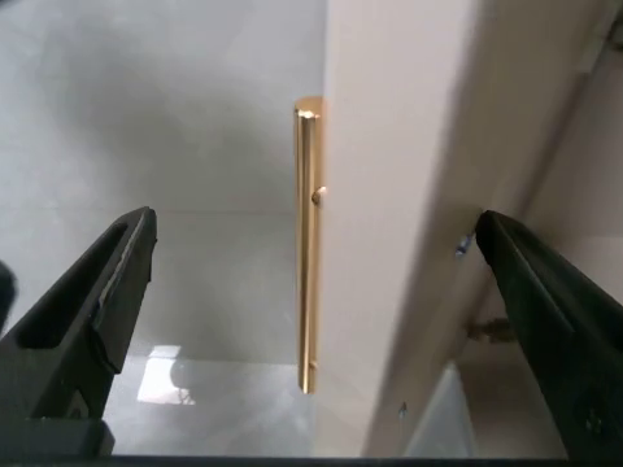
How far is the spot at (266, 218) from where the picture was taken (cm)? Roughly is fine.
roughly 58 centimetres
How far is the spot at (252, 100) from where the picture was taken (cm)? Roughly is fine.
roughly 46 centimetres
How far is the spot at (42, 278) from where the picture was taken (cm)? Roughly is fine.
roughly 71 centimetres
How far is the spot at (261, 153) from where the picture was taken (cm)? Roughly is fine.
roughly 51 centimetres
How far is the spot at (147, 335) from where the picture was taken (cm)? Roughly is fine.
roughly 81 centimetres
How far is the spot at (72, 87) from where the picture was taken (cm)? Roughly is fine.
roughly 47 centimetres
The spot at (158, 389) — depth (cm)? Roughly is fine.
roughly 84 centimetres
